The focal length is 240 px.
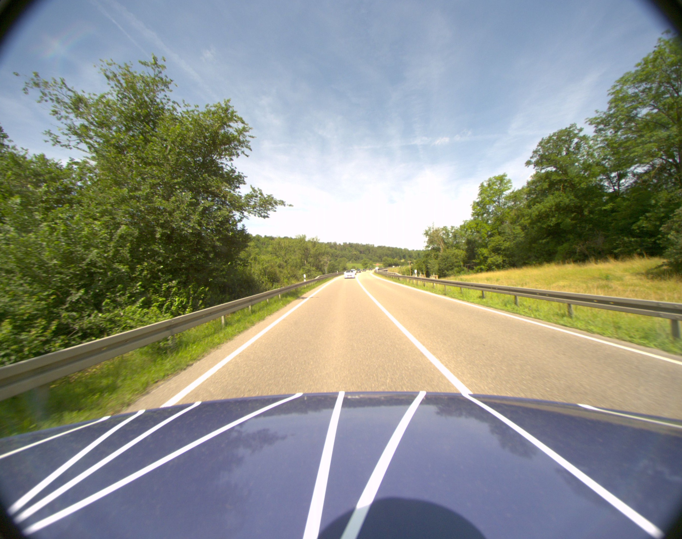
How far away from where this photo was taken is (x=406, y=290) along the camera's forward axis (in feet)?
58.9

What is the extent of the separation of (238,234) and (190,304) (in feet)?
13.7

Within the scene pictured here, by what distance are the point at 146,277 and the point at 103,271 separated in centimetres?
99

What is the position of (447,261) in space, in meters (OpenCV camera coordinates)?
(28.05, -2.67, 63.66)

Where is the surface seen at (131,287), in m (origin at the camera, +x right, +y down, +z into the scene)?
(-6.50, 0.48, 7.38)

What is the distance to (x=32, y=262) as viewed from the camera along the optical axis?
5318 mm

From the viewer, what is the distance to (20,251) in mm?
6050

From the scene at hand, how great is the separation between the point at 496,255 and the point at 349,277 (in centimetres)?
3209

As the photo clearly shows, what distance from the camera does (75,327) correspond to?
5888 millimetres

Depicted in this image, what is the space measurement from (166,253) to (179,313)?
6.98 ft

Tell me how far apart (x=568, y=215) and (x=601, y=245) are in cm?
547

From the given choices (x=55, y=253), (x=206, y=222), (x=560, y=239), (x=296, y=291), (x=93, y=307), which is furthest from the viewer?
(x=560, y=239)

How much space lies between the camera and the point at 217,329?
6424 mm

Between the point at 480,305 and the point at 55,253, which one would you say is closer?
the point at 55,253

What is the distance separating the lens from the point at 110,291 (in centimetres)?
678

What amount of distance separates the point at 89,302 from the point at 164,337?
4047 millimetres

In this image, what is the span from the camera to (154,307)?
302 inches

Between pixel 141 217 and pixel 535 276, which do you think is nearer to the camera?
pixel 141 217

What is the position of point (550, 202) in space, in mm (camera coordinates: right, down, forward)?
(29410, -9793, 33881)

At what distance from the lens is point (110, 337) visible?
6031 millimetres

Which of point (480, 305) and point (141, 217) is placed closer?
point (141, 217)

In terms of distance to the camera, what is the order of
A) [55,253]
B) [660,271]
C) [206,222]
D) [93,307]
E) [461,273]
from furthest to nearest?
[461,273]
[660,271]
[206,222]
[93,307]
[55,253]

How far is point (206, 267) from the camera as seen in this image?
9719 mm
